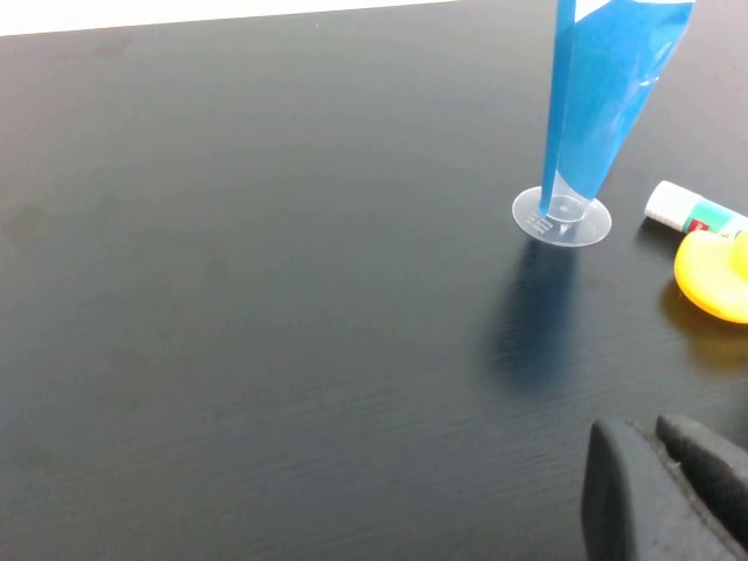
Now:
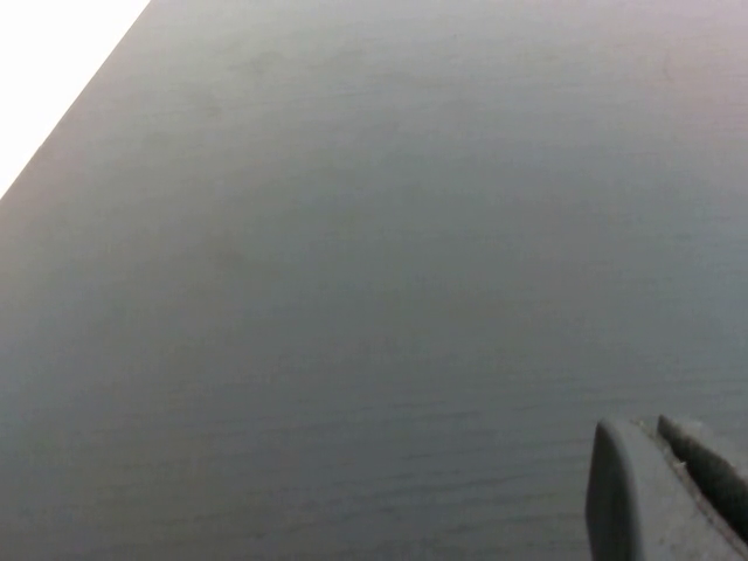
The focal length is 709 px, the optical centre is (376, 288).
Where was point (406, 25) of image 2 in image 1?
[160, 175]
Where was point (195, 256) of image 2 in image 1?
[4, 472]
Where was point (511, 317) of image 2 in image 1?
[272, 500]
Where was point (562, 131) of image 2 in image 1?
[300, 304]
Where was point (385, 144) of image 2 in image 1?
[158, 326]
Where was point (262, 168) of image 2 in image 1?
[49, 364]
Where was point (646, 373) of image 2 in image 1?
[363, 535]
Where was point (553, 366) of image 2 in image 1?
[303, 540]
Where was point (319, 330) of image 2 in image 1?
[126, 536]
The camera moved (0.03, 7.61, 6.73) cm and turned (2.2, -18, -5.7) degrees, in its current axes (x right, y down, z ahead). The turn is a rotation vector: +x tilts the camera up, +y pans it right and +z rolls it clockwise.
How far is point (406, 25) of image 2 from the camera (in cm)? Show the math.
Match in image 1: (160, 175)
Lens distortion: small
Corrected for the turn = (160, 175) rotated by (-2.2, 18, 5.7) degrees = (400, 198)
Shift in y = 198 − 25 = 173 px
Pixels from centre = 198 − 288 = -90 px
Depth = (focal length × move down − pixels from centre × move ahead) ÷ shift = (709 × 7.61 − (-90) × 6.73) ÷ 173 = (5395.49 − (-605.7)) ÷ 173 = 6001.19 ÷ 173 = 34.7 cm
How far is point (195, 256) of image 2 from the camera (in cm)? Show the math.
Match in image 1: (4, 472)
Lens distortion: small
Corrected for the turn = (4, 472) rotated by (-2.2, 18, 5.7) degrees = (237, 456)
Shift in y = 456 − 256 = 200 px
Pixels from centre = 456 − 288 = 168 px
Depth = (focal length × move down − pixels from centre × move ahead) ÷ shift = (709 × 7.61 − 168 × 6.73) ÷ 200 = (5395.49 − 1130.64) ÷ 200 = 4264.85 ÷ 200 = 21.3 cm
